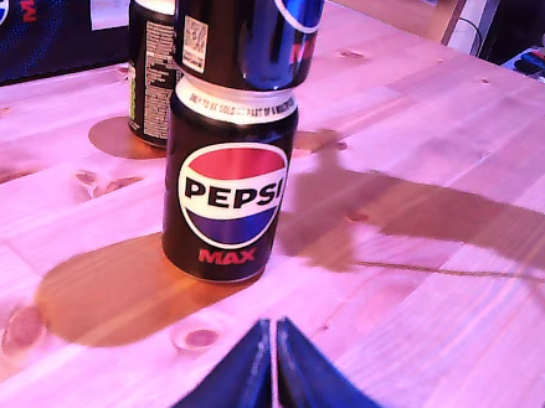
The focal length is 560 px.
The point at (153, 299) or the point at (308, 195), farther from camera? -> The point at (308, 195)
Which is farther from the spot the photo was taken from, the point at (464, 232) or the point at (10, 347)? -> The point at (464, 232)
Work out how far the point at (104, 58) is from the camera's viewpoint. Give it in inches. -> 20.8 inches
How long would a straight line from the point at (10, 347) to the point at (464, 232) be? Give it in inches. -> 11.8 inches
